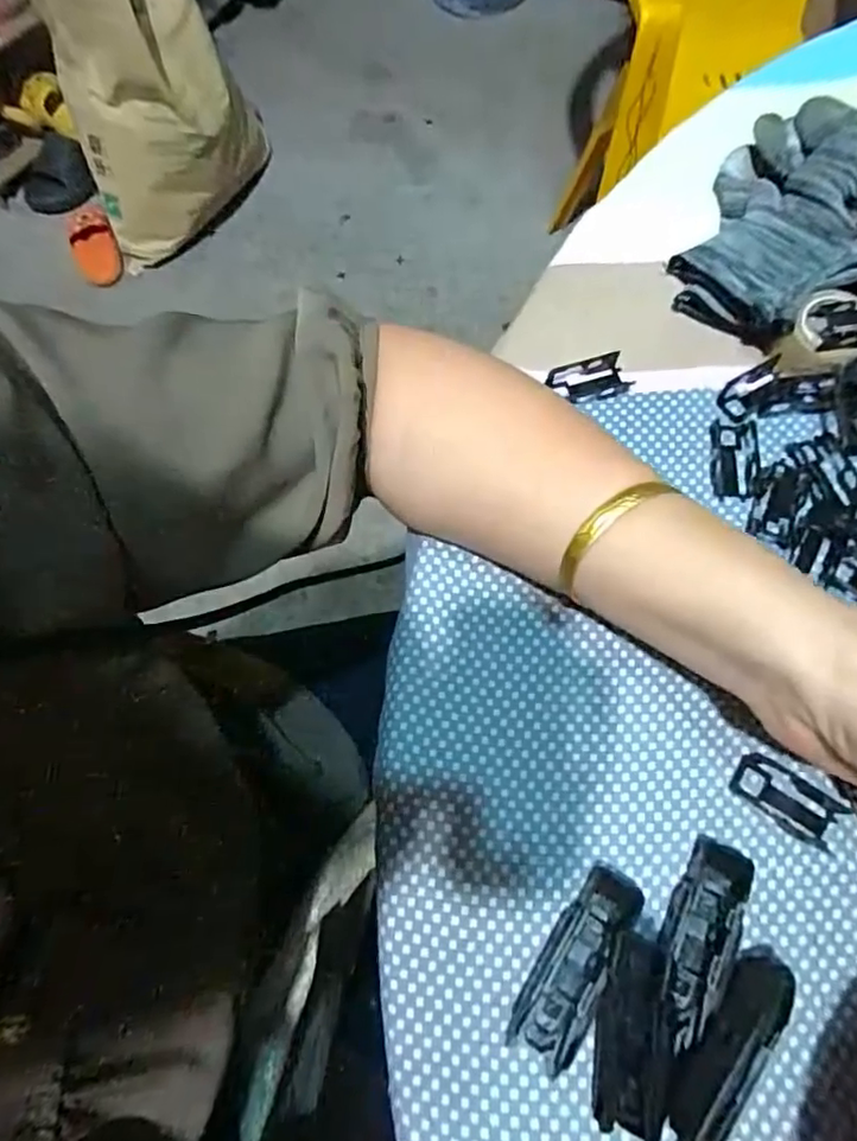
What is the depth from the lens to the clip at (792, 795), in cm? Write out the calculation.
Edges: (744, 754), (850, 816)
Actual span parallel to the image plane ≈ 4.8 cm
Span in the image = sqrt((850 - 744)^2 + (816 - 754)^2) = 123 px
Focal length ≈ 670 px
Distance from the camera = focal length * actual span / span in the image = 670 * 4.8 / 123 = 26.1 cm
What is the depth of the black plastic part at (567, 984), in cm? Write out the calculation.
Edges: (622, 874), (535, 1050)
Actual span parallel to the image plane ≈ 7.0 cm
Span in the image = sqrt((622 - 535)^2 + (1050 - 874)^2) = 196 px
Distance from the camera = focal length * actual span / span in the image = 670 * 7.0 / 196 = 23.9 cm
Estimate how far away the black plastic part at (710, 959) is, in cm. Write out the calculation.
Edges: (741, 853), (673, 1055)
Actual span parallel to the image plane ≈ 7.6 cm
Span in the image = sqrt((741 - 673)^2 + (1055 - 853)^2) = 213 px
Distance from the camera = focal length * actual span / span in the image = 670 * 7.6 / 213 = 23.9 cm
